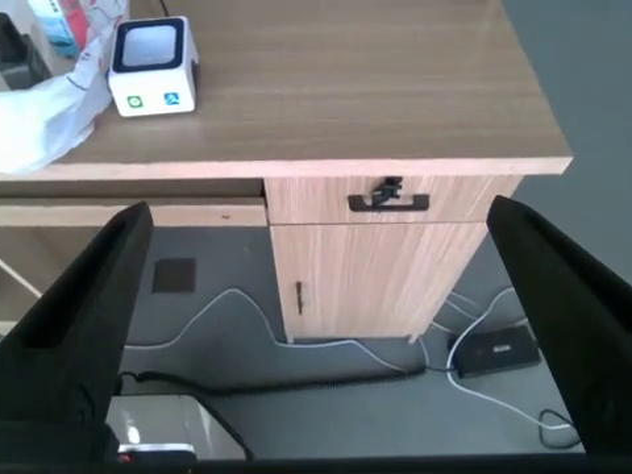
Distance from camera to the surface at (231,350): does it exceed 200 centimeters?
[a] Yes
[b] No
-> b
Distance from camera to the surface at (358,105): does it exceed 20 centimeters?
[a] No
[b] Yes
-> b
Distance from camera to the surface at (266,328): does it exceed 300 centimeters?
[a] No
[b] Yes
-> a
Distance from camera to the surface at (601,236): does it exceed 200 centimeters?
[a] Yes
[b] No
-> b
